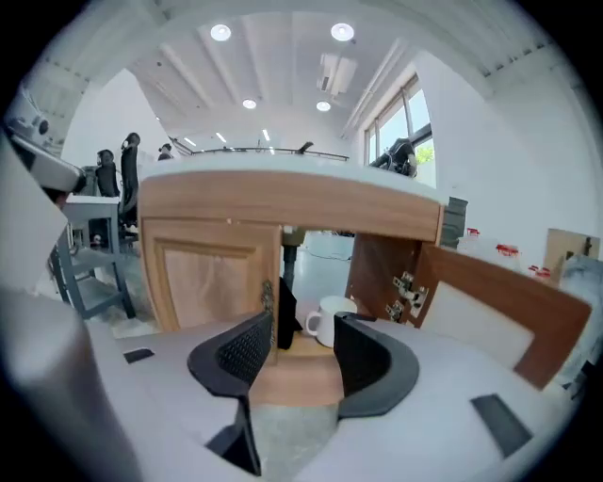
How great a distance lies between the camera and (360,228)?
0.620ft

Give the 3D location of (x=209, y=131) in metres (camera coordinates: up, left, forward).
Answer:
(4.948, 4.124, 4.652)

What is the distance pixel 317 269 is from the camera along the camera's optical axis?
121.6 centimetres

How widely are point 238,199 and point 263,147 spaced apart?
692.7 centimetres

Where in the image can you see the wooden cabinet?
[209, 265]

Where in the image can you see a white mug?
(325,319)

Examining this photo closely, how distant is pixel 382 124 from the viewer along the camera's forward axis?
364.6 cm

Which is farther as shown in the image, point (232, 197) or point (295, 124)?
point (295, 124)

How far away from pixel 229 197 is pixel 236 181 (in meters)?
0.023

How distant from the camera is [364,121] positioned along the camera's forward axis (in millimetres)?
4132

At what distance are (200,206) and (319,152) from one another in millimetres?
6851

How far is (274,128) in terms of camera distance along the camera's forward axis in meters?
5.167

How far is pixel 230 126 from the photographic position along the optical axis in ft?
15.720

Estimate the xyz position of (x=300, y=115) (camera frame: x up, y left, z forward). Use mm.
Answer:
(5607, 112, 4999)

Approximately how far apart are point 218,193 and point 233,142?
23.966 ft

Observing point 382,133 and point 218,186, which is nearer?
point 218,186

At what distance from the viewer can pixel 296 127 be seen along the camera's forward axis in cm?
524.0

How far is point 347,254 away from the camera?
73.54 inches
